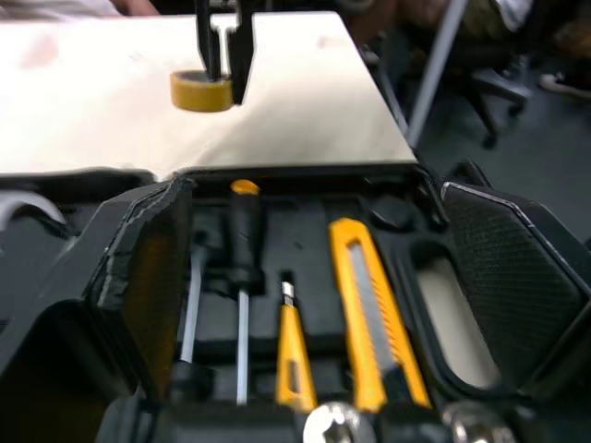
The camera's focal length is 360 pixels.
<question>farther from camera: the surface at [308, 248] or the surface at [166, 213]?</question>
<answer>Of the two, the surface at [308, 248] and the surface at [166, 213], the farther is the surface at [308, 248].</answer>
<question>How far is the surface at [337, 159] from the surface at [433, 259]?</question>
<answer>The direct distance between the surface at [337, 159] and the surface at [433, 259] works out to 0.136 m.</answer>
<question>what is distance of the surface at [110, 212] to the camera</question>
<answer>Seen from the camera, the surface at [110, 212] lies at a depth of 0.068 m.</answer>
